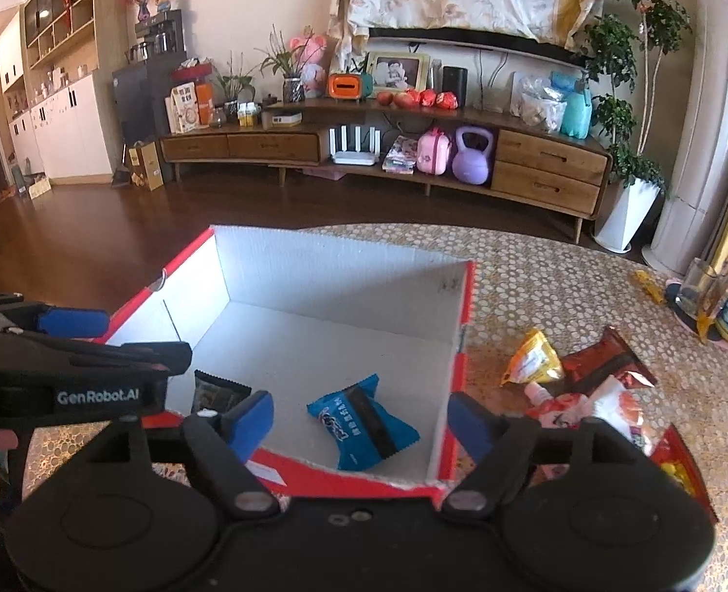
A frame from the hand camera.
The z-distance from the camera to the surface at (247, 149) is 1.82 metres.
In camera coordinates, the surface at (135, 176) has a depth of 2.06 metres.
The surface at (487, 94) is at a depth of 1.57 metres.
